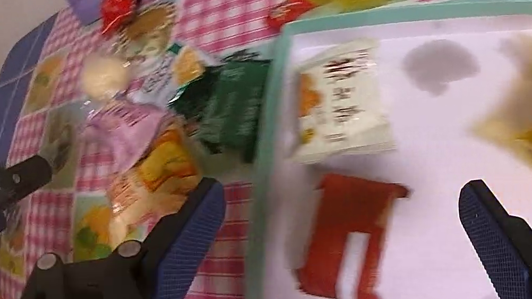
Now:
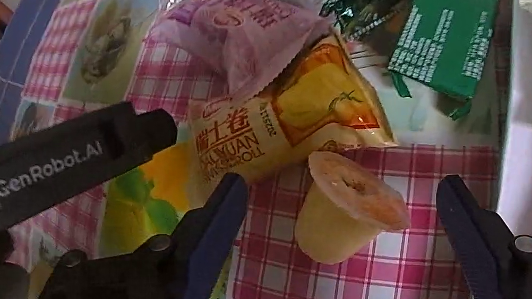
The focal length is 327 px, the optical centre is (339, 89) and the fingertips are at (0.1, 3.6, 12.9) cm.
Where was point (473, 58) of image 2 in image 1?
[244, 121]
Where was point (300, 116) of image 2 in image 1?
[150, 174]
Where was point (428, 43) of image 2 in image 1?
[218, 118]
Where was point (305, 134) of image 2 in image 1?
[157, 184]
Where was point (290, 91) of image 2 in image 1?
[146, 161]
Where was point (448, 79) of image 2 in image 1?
[229, 139]
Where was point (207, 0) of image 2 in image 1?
[107, 110]
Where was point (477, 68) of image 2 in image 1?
[247, 128]
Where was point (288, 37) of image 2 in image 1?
[145, 130]
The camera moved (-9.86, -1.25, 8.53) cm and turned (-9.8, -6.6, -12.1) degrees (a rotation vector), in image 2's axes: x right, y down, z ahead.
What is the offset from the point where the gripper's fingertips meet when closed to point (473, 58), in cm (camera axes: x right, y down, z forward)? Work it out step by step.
Match in image 1: (244, 121)
Lens distortion: small
Corrected for the turn = (244, 121) rotated by (9.8, 6.6, 12.1) degrees = (285, 49)
Disparity in x = 285 - 473 = -188 px
Pixels from centre = 285 - 339 = -54 px
Depth = (focal length × move right - pixels from centre × move ahead) / disparity = (327 × (-9.86) - (-54) × 8.53) / (-188) = (-3224.22 - (-460.62)) / (-188) = -2763.6 / (-188) = 14.7 cm
Right of the camera ≈ 6.4 cm
Down from the camera ≈ -1.5 cm
Offset = (right, down, depth) - fingertips = (6.4, -1.5, 14.7) - (0.1, 3.6, 12.9) = (6.3, -5.1, 1.8) cm
If I closed now, would that point be between the fingertips? no
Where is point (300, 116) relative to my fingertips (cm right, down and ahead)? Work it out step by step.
Match in image 1: (150, 174)
Lens distortion: too large to triangulate
Estimated depth ≈ 12.9 cm
Right of the camera = (x - centre x) × depth / focal length = (300 - 339) × 12.9 / 327 = -1.5 cm
Down from the camera = (y - centre y) × depth / focal length = (116 - 89) × 12.9 / 327 = 1.1 cm
Offset = (right, down, depth) - fingertips = (-1.5, 1.1, 12.9) - (0.1, 3.6, 12.9) = (-1.6, -2.5, 0.0) cm
If I closed now, would that point be between the fingertips? no
